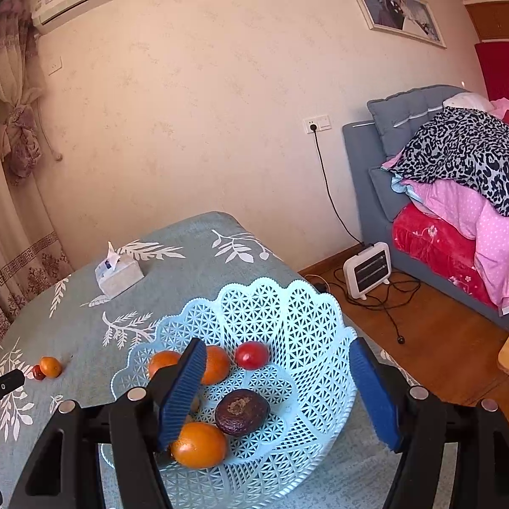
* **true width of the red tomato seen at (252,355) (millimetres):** 33
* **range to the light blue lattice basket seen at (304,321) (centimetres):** 22
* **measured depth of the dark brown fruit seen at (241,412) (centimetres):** 17
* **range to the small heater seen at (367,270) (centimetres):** 136
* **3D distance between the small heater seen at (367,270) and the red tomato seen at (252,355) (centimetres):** 126
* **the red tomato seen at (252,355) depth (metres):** 0.22
